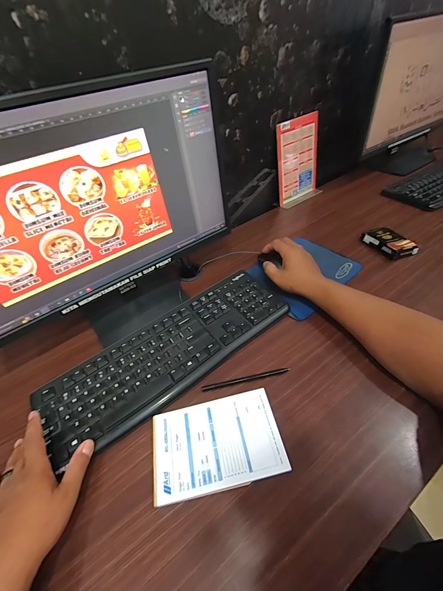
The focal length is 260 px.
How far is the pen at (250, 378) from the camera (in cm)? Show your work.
Edge pixels: (201, 389), (290, 369)
Physical size across the view ≈ 14.1 cm
Size in pixels = sqrt((290 - 201)^2 + (389 - 369)^2) = 91 px
Distance from the camera = focal length * physical size / size in pixels = 260 * 14.1 / 91 = 40.3 cm
